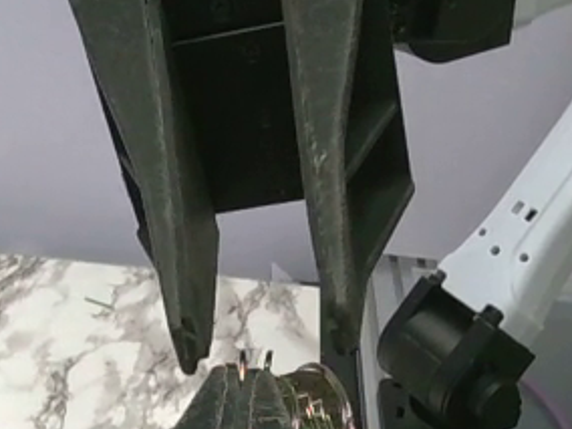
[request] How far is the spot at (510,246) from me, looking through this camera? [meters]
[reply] 0.478 meters
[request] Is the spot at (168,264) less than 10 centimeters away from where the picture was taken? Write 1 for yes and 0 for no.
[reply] 0
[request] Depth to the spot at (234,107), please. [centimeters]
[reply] 21.2 centimeters
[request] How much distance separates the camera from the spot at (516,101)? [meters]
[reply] 0.744 meters
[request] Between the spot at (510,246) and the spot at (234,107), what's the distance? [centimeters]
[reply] 30.9 centimeters
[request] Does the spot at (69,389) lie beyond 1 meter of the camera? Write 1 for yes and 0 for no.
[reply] 0
